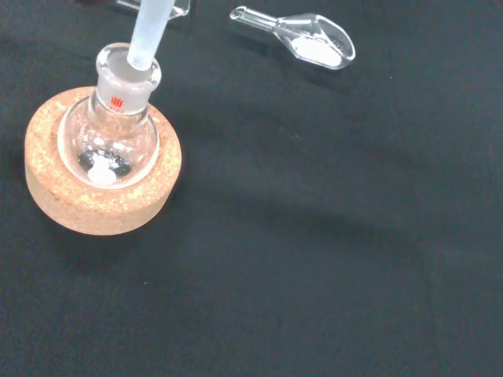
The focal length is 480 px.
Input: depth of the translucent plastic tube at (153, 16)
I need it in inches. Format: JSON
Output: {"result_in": 7.1}
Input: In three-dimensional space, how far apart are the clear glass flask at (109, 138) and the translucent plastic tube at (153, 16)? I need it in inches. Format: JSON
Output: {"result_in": 3.0}
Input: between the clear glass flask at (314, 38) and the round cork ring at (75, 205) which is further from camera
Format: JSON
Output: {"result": "clear glass flask"}
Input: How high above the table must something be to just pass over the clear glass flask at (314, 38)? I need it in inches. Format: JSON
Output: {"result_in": 0.9}
